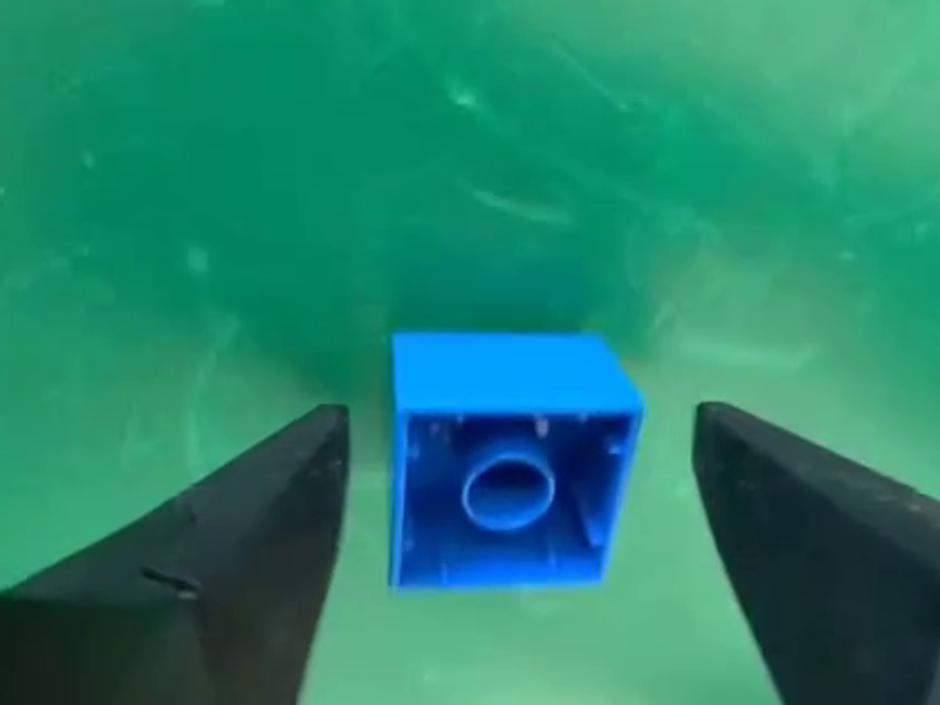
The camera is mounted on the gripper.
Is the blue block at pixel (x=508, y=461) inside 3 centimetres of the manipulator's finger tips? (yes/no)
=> Yes
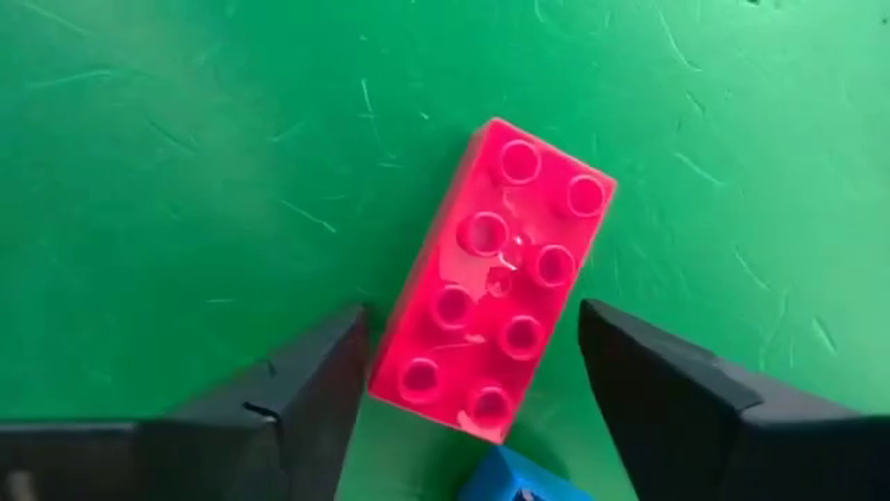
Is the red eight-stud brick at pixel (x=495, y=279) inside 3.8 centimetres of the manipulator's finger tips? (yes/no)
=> Yes
